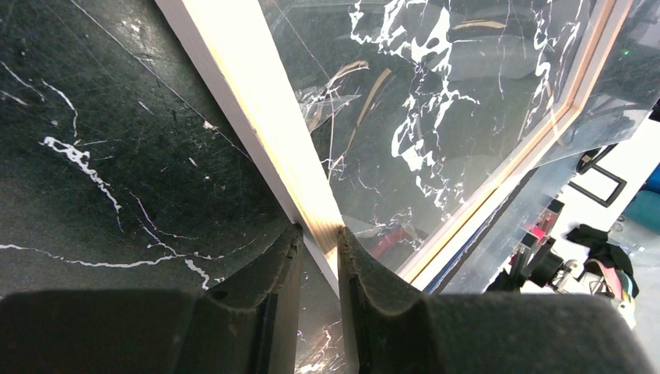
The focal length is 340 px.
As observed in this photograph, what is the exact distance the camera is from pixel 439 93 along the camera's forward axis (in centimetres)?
18.4

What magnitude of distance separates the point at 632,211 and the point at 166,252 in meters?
2.871

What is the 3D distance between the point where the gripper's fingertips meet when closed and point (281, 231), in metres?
0.017

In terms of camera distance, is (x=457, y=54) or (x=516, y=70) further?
(x=516, y=70)

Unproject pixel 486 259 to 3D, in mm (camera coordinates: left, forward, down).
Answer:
(-286, 586, 122)

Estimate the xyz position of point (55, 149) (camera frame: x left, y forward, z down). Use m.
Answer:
(0.064, 0.079, -0.010)

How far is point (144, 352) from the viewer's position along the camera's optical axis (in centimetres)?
2.9

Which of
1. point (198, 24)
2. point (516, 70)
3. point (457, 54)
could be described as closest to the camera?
point (198, 24)

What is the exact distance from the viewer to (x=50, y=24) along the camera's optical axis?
67 mm

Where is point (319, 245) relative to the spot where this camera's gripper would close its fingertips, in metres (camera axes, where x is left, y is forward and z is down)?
(0.000, 0.002, 0.007)

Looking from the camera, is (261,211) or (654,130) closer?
(261,211)

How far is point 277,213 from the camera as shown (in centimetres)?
14.4

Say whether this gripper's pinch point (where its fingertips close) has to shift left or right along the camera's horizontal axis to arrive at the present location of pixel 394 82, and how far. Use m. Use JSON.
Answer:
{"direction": "right", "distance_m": 0.035}

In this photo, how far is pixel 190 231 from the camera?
11.8cm

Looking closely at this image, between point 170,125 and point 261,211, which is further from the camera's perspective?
point 261,211

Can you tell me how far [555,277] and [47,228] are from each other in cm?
122.4

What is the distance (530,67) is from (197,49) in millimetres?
262

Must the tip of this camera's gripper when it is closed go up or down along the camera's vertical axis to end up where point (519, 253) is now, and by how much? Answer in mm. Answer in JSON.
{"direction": "down", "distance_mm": 144}

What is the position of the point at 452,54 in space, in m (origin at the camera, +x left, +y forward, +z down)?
(-0.066, 0.172, -0.070)

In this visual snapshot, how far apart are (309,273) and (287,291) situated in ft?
0.376

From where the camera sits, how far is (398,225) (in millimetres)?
238

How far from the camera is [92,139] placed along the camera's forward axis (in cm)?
8.3

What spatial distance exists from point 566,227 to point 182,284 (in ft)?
8.368

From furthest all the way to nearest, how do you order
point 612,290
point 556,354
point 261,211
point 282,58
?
point 612,290 > point 261,211 > point 282,58 > point 556,354

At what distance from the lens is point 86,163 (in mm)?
85

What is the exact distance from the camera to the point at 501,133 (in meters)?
0.288
